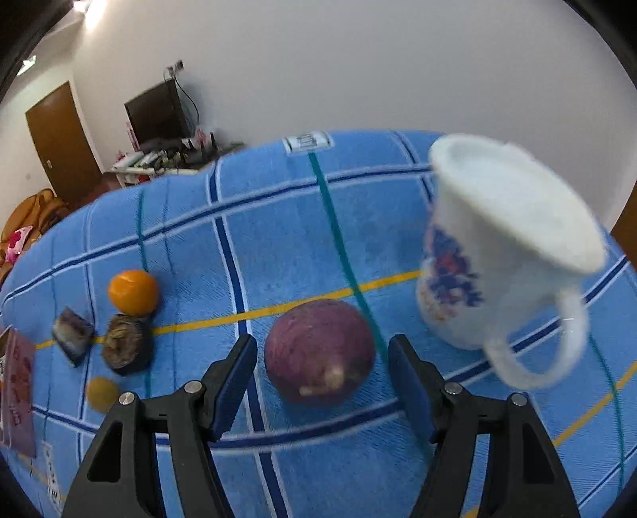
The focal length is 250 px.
> The purple fruit width?
49 millimeters
> What's the 3D distance the purple fruit located at (319, 353) to the white mug located at (498, 255)?
75 millimeters
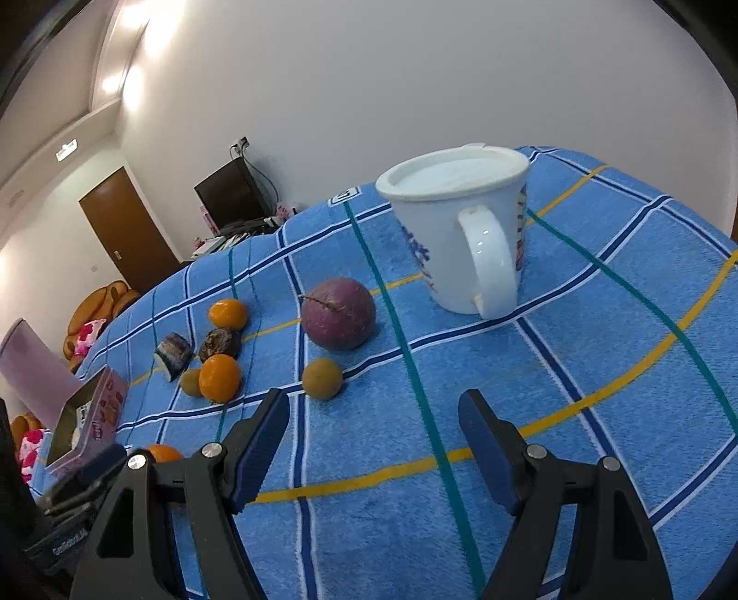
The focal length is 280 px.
> The small brown fruit width?
26 millimeters
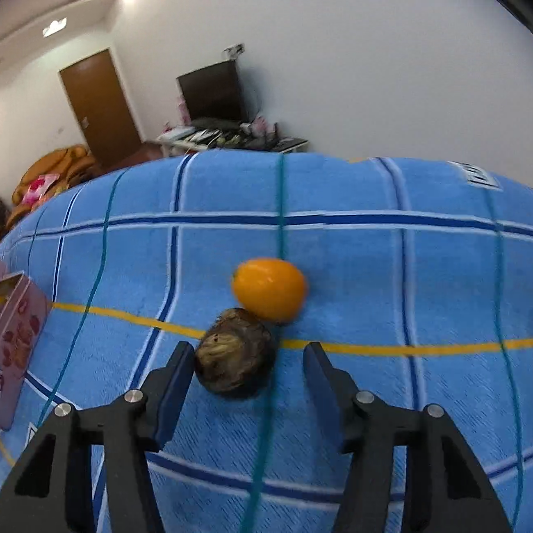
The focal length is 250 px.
> The orange width?
40 millimeters
